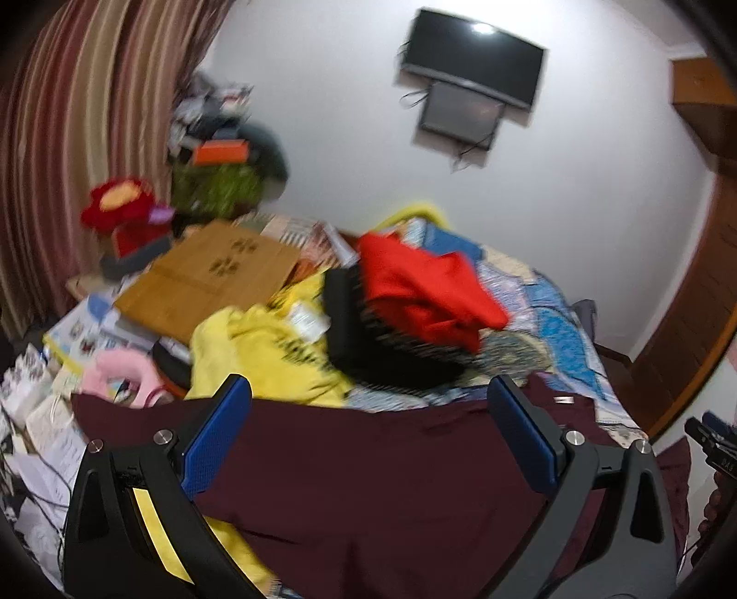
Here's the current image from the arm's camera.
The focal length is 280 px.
Question: What's the camera depth reading for the yellow garment at <262, 355>?
Answer: Approximately 386 mm.

Question: Depth of the spot at <536, 156> from the viewer?
Answer: Approximately 1240 mm.

Question: How much farther off is the spot at <229, 286> than the spot at <280, 396>?
Answer: Approximately 272 mm.

Question: Could you estimate how far the spot at <312, 115> is from the camera?
Answer: Approximately 1399 mm.

Question: If you measured from the camera, how much farther would the spot at <347, 244> be than the spot at <482, 295>?
Answer: Approximately 622 mm.

Question: Given 900 mm, is the spot at <411, 123> nearer the camera than that? (Y/N)
Answer: N.

